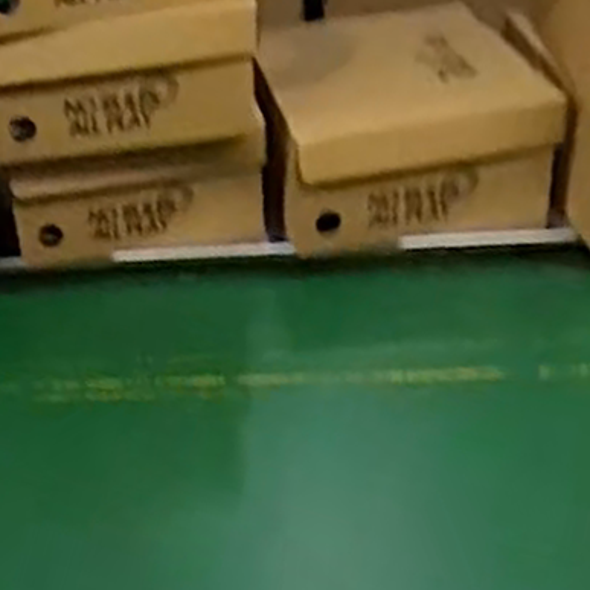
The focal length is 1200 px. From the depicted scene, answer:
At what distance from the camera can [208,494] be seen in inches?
35.05

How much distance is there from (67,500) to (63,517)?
0.058 ft

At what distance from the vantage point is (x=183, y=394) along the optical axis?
0.988 meters

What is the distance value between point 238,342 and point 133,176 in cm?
18.7

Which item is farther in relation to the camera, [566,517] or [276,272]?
[276,272]

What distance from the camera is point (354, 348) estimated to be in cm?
104.3

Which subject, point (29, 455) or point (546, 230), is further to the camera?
point (546, 230)

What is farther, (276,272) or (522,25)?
(522,25)

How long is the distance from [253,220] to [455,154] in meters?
0.193

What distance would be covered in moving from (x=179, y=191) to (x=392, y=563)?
1.423ft

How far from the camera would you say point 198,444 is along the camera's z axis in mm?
937

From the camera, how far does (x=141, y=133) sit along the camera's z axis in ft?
3.508

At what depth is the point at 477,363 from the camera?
101.4 cm

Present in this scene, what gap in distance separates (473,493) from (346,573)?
0.124 meters

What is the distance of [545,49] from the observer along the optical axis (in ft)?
4.001

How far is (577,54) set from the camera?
1.130 meters

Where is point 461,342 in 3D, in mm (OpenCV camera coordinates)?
(138, 41, 1043)

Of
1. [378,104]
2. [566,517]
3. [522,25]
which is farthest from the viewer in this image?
[522,25]

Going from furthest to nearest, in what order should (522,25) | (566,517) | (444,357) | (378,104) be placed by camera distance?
(522,25) > (378,104) > (444,357) > (566,517)

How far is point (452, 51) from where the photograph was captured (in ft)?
4.028

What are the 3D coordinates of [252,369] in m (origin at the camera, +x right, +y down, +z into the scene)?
(-0.036, 0.063, 1.015)

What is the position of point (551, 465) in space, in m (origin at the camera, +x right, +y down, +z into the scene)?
(0.189, 0.128, 0.922)

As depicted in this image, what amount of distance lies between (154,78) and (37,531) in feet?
1.372
